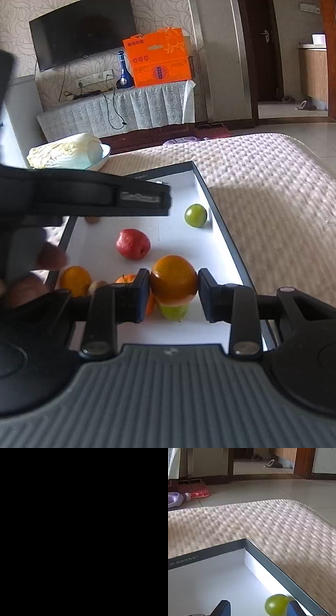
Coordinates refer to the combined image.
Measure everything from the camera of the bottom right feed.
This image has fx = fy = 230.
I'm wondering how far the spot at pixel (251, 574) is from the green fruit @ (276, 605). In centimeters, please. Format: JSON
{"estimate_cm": 8}
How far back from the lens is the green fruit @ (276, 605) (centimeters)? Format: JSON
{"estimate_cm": 23}
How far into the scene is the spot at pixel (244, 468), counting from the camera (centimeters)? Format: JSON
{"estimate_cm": 283}
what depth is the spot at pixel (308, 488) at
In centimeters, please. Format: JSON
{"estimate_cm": 237}
